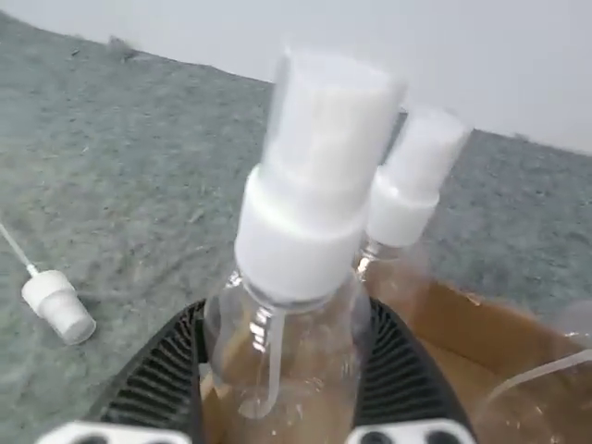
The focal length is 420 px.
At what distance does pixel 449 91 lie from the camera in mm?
327

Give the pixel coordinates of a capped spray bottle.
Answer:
[311,231]

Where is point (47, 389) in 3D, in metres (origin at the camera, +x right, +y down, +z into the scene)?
(-0.130, 0.085, 0.212)

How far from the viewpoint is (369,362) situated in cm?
10.1

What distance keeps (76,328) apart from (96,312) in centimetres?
1.5

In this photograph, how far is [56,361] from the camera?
0.22 metres

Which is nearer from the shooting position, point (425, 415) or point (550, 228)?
point (425, 415)

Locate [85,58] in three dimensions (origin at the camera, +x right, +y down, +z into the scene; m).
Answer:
(-0.214, -0.160, 0.408)

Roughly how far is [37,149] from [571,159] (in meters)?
0.41

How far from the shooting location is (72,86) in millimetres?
378

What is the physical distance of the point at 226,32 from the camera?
1.189 ft

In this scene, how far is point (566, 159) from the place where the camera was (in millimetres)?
327

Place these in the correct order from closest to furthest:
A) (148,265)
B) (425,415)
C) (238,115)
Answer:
1. (425,415)
2. (148,265)
3. (238,115)

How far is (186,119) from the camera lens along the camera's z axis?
347 mm

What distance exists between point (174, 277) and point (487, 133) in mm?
274

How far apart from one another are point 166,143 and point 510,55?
10.24 inches

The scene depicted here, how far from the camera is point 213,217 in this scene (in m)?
0.28

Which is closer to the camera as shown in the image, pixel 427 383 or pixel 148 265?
pixel 427 383
